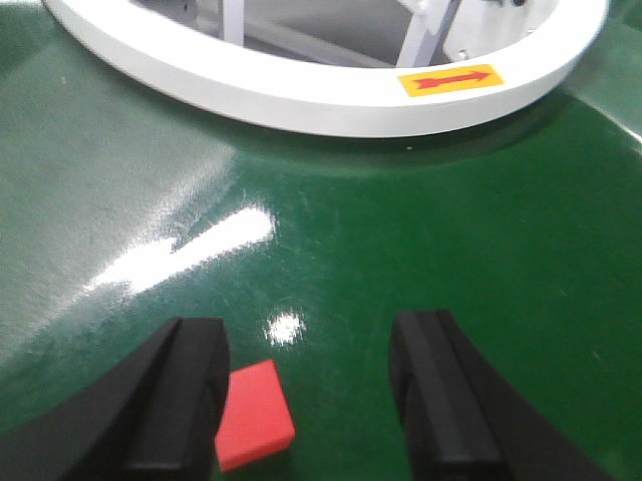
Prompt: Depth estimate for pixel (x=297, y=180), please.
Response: 0.351 metres

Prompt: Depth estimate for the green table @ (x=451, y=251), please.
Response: 0.335 metres

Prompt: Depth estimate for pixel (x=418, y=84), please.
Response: 0.366 metres

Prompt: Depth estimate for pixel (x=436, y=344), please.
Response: 0.102 metres

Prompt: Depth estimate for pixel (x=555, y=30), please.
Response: 0.431 metres

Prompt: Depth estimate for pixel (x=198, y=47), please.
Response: 0.354 metres

